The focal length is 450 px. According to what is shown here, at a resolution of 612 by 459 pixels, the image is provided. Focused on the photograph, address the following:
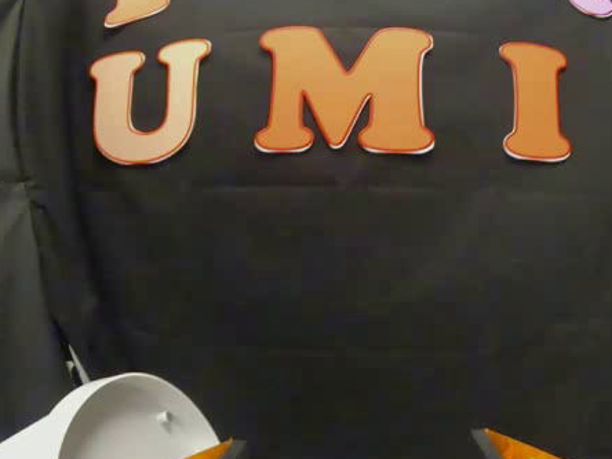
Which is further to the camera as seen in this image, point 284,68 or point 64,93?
point 64,93

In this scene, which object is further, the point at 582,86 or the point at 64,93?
the point at 64,93

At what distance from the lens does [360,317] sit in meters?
1.007

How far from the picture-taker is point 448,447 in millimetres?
1005

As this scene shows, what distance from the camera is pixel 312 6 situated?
3.330ft

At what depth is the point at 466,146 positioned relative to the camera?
0.962 metres

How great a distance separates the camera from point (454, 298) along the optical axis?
973 mm

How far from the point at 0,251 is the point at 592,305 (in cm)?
151.4

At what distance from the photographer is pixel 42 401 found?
0.992 meters

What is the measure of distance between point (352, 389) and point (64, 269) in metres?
0.871

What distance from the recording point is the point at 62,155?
114.2 cm

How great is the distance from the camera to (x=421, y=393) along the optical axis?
100.1 cm

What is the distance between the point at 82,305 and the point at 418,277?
3.029 ft

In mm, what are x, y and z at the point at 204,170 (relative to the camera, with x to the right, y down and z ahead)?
(-241, -162, 1046)

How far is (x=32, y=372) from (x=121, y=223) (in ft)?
1.723

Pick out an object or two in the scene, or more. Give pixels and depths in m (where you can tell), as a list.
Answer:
- lid (126, 440)
- black cloth wall (360, 302): 1.005 m

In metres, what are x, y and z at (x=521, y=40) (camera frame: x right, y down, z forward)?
(0.524, -0.565, 0.961)
